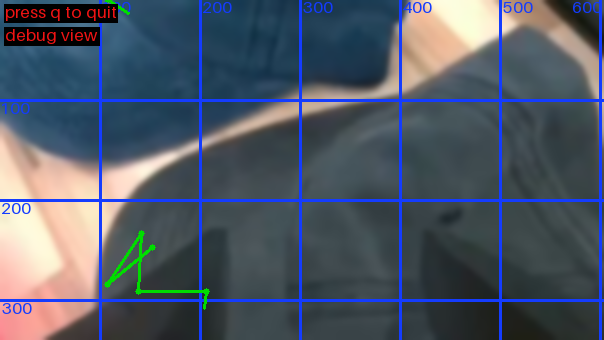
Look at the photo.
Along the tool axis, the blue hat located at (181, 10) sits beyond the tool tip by 116 mm.
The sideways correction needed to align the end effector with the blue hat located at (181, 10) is 51 mm to the left.
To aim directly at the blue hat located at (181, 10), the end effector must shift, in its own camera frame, up.
